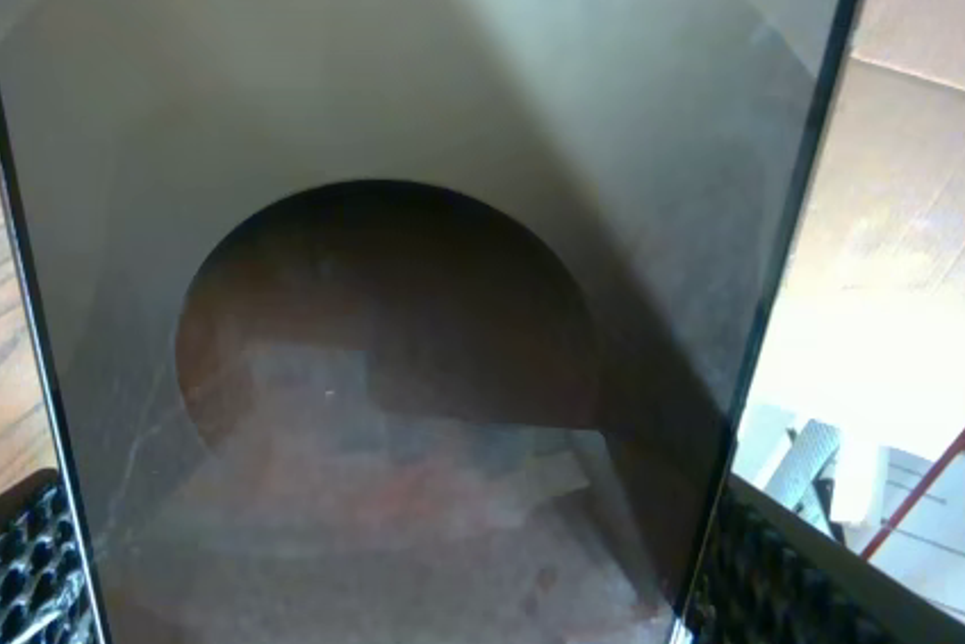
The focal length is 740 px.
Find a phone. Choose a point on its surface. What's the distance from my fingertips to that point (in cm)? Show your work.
Where the fingertips would meet: pixel (378, 513), depth ~ 9.5 cm
Phone: pixel (408, 87), depth ~ 6.6 cm
Ahead = object depth - fingertip depth = 6.6 - 9.5 = -2.9 cm
Right of the fingertips ~ 0.3 cm
Down from the fingertips ~ -4.8 cm
Distance = sqrt(ahead**2 + right**2 + down**2) = sqrt((-2.9)**2 + 0.3**2 + (-4.8)**2) = 5.6 cm
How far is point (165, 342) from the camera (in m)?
0.077
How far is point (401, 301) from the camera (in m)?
0.076
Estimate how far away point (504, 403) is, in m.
0.080
